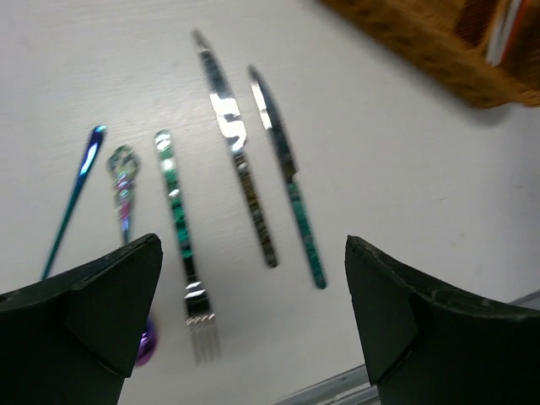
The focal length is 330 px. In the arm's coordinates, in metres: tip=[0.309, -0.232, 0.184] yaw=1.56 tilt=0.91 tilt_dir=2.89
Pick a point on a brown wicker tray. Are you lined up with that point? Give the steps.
Brown wicker tray: at (418, 29)
Spot straight below the gripper: (206, 220)
Gap right in the image ~ 0.186 m
Gap up in the image ~ 0.177 m
Image right, in the arm's axes = (cos(yaw), sin(yaw)) = (cos(1.56), sin(1.56)) = (0.011, 1.000)
Image up, in the arm's axes = (-sin(yaw), cos(yaw)) = (-1.000, 0.011)
Move = gap right * image right + gap up * image up = 0.186 * (0.011, 1.000) + 0.177 * (-1.000, 0.011) = (-0.175, 0.188) m
New position = tip + move = (0.309, -0.232) + (-0.175, 0.188) = (0.134, -0.044) m
Length of the move = sqrt((-0.175)**2 + 0.188**2) = 0.257 m
Lined up (within 0.02 m)? 0.257 >= 0.02, so no
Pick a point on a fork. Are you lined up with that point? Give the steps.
Fork: at (201, 316)
Spot straight below the gripper: (206, 220)
Gap right in the image ~ -0.004 m
Gap up in the image ~ -0.093 m
Image right, in the arm's axes = (cos(yaw), sin(yaw)) = (cos(1.56), sin(1.56)) = (0.011, 1.000)
Image up, in the arm's axes = (-sin(yaw), cos(yaw)) = (-1.000, 0.011)
Move = gap right * image right + gap up * image up = -0.004 * (0.011, 1.000) + (-0.093) * (-1.000, 0.011) = (0.093, -0.005) m
New position = tip + move = (0.309, -0.232) + (0.093, -0.005) = (0.402, -0.237) m
Length of the move = sqrt(0.093**2 + (-0.005)**2) = 0.093 m
Lined up (within 0.02 m)? 0.093 >= 0.02, so no
